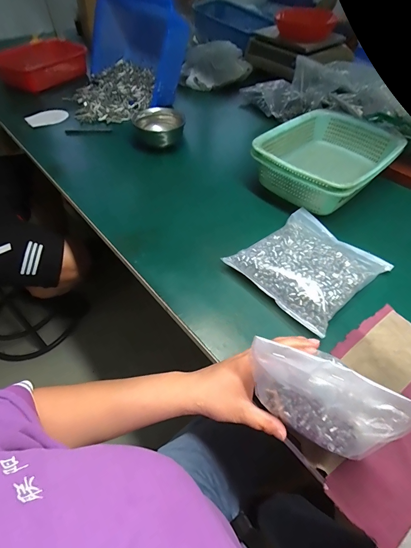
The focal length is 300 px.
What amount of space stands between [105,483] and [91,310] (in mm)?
1050

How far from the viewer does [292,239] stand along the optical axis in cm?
49.0

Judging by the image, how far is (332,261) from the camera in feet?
1.530

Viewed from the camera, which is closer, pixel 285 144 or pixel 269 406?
pixel 269 406

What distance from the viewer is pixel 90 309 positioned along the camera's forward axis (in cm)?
120.4

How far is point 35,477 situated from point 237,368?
0.196 metres

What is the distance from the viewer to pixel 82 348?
126.4 cm

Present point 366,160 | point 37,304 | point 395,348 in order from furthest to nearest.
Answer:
point 37,304, point 366,160, point 395,348

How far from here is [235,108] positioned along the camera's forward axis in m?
0.921

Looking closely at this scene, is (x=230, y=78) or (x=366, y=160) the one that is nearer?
(x=366, y=160)

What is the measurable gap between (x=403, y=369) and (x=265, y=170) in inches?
15.64

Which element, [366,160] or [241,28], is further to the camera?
[241,28]

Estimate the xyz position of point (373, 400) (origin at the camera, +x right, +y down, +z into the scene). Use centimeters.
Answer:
(15.4, 11.6, 27.5)

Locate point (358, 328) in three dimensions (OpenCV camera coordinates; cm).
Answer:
(22.2, 7.9, 43.6)

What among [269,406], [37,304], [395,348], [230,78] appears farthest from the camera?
[37,304]

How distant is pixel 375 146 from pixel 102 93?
0.726m

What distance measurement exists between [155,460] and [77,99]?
3.110ft

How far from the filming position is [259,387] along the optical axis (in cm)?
31.6

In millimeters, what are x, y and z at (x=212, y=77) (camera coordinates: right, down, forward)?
(23, -595, 907)

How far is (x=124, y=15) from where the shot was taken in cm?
77.3

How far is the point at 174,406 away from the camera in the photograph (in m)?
0.330

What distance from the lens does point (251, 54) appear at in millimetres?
991

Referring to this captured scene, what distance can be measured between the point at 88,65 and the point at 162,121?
1.001ft
